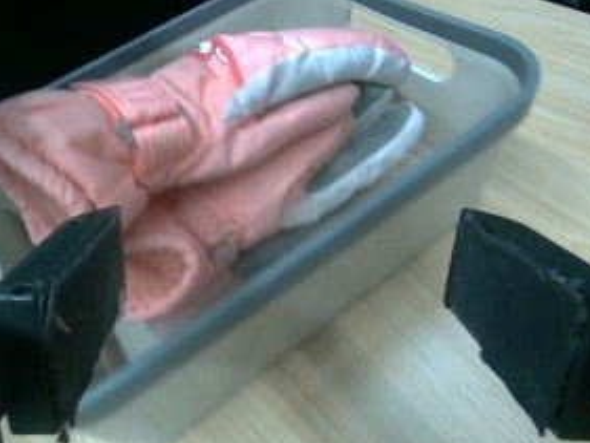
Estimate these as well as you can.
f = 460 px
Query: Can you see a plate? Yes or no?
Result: no
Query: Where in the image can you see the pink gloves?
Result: (217, 164)
